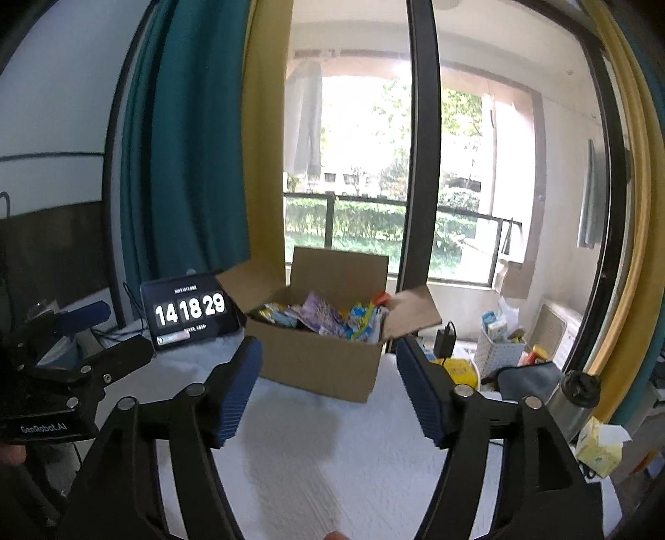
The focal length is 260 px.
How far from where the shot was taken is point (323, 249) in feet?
2.30

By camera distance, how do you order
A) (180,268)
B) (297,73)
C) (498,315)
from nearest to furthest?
(498,315)
(180,268)
(297,73)

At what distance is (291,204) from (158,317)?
1220 millimetres

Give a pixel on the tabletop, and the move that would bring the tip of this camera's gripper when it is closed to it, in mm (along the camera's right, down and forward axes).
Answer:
[333,465], offset (6, 261, 183)

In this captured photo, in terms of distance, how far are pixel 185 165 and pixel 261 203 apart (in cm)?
23.0

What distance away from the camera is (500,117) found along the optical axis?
113.9 centimetres

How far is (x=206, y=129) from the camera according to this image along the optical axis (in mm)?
498

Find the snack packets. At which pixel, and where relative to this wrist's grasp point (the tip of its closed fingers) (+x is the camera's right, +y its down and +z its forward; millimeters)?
[328, 317], offset (-1, 62, 420)

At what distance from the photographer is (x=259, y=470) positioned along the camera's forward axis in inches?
11.39

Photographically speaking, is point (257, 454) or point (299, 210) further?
point (299, 210)

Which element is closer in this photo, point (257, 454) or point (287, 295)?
point (257, 454)

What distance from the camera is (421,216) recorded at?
0.60 meters

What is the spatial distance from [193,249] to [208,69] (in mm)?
479

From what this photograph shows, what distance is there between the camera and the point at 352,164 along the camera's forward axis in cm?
133.4

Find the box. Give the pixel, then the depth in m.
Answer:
(320, 365), 0.452 m

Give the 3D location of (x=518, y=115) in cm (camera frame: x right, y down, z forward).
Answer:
(125.6, -103.8, 109.7)

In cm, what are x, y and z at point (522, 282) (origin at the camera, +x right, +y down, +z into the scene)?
(147.2, 7.6, 154.6)

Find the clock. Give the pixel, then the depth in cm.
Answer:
(189, 313), 58.2 cm

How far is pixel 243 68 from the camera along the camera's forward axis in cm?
42.7

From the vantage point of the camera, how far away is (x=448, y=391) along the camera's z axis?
78 millimetres

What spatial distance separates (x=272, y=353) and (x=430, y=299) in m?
0.35
